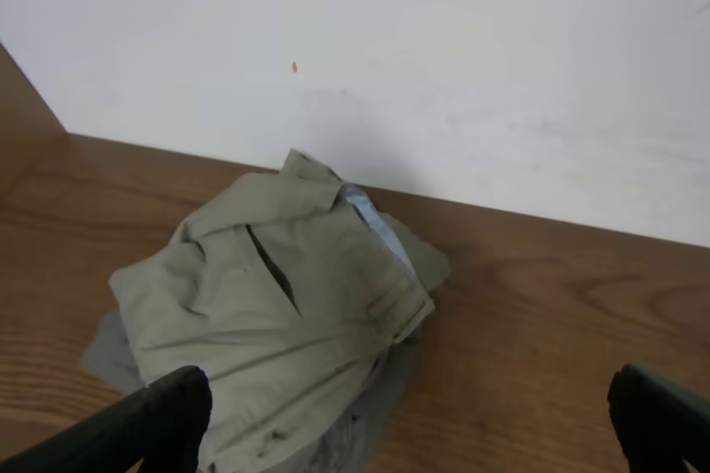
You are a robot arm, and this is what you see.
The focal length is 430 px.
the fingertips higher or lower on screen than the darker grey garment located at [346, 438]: higher
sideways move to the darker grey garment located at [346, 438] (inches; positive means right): -2
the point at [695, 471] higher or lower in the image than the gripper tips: lower
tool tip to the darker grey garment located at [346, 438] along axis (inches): 7
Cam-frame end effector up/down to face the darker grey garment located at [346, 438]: down
